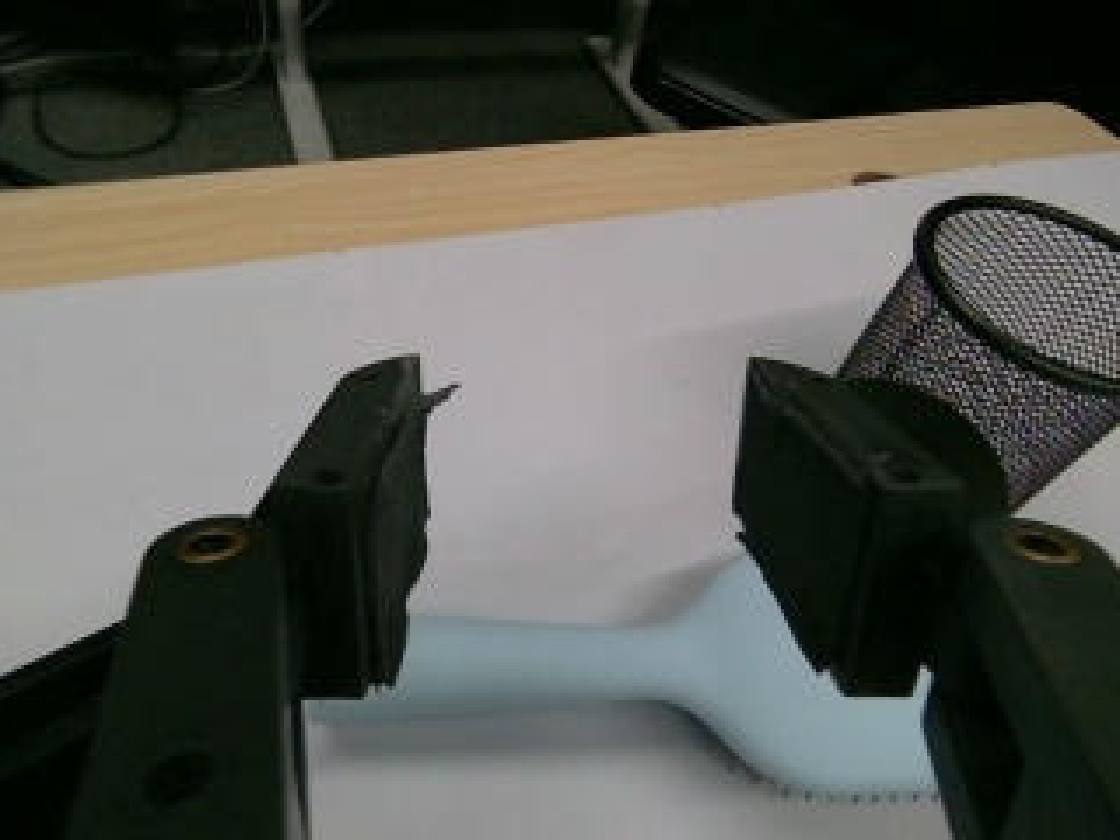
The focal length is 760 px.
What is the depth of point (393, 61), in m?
1.68
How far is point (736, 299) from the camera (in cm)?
35.6
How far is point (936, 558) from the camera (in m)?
0.08
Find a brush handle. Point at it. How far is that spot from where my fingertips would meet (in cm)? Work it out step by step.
Where the fingertips would meet: pixel (603, 463), depth ≈ 11.2 cm
Brush handle: pixel (488, 663), depth ≈ 20.0 cm
Ahead = object depth − fingertip depth = 20.0 − 11.2 = 8.8 cm
Right of the fingertips ≈ -2.2 cm
Down from the fingertips ≈ 5.8 cm
Straight-line distance = √(ahead² + right² + down²) = √(8.8² + (-2.2)² + 5.8²) = 10.8 cm
